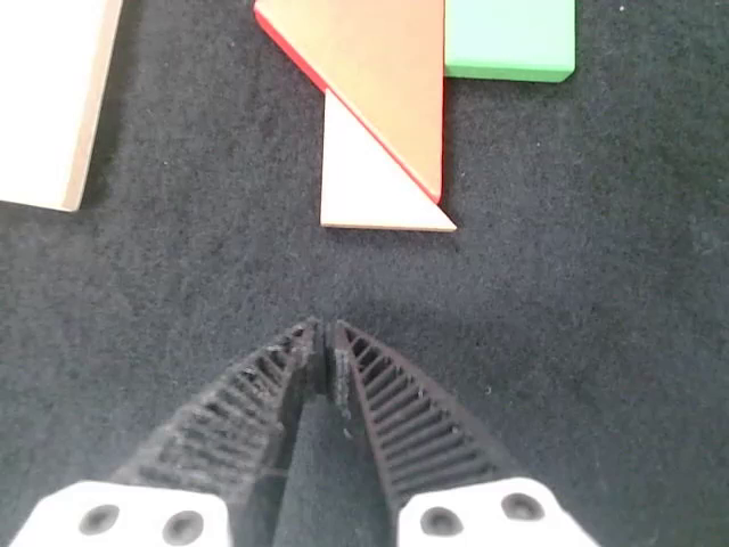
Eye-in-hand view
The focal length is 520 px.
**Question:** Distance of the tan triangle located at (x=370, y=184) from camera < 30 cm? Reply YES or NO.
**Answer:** YES

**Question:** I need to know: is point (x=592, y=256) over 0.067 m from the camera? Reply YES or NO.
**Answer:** YES

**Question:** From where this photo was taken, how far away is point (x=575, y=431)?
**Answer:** 13.7 cm

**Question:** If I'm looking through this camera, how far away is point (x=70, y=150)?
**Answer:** 13.3 cm

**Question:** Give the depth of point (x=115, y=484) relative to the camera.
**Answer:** 7.6 cm

